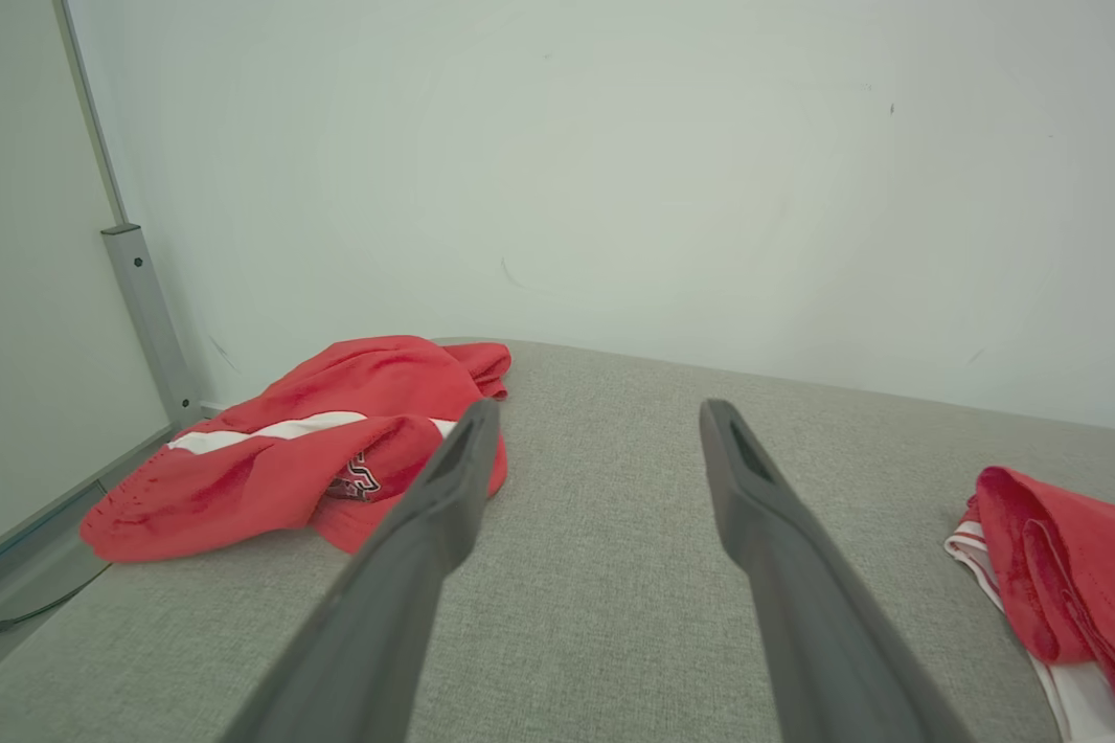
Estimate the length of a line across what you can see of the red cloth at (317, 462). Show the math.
Actual span ≈ 24.1 cm
Edge pixels: (147, 560), (508, 353)
Span in the image = √((508 − 147)² + (560 − 353)²) = 416 px
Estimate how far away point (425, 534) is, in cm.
7.4
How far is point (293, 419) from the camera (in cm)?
29.6
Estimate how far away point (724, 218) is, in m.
0.543
